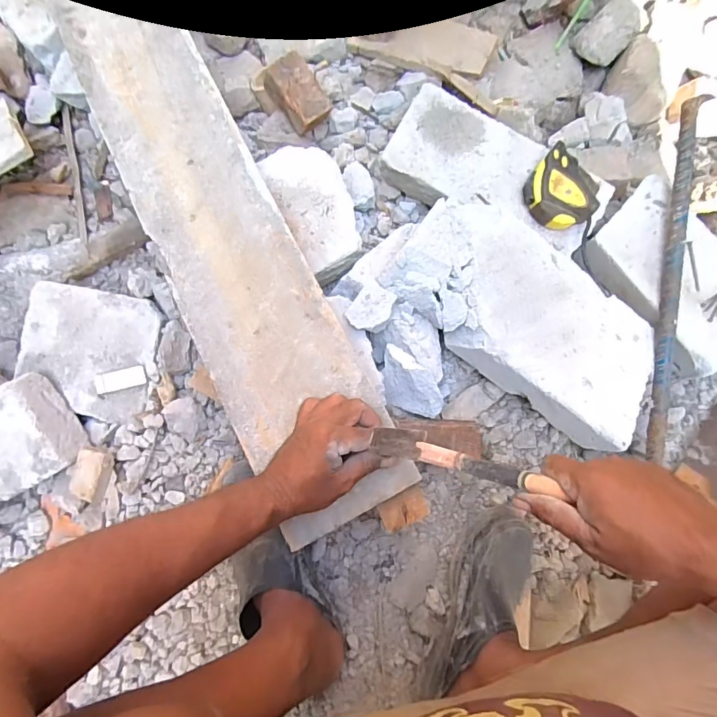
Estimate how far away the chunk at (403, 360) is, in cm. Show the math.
Edges: (404, 303), (414, 415)
Physical size ≈ 15.8 cm
Apparent size = √((414 - 404)² + (415 - 303)²) = 112 px
Focal length ≈ 450 px
Distance = focal length × physical size / apparent size = 450 × 15.8 / 112 = 63.5 cm
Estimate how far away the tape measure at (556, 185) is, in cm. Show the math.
Edges: (539, 162), (588, 220)
Physical size ≈ 11.3 cm
Apparent size = √((588 - 539)² + (220 - 162)²) = 76 px
Distance = focal length × physical size / apparent size = 450 × 11.3 / 76 = 66.9 cm
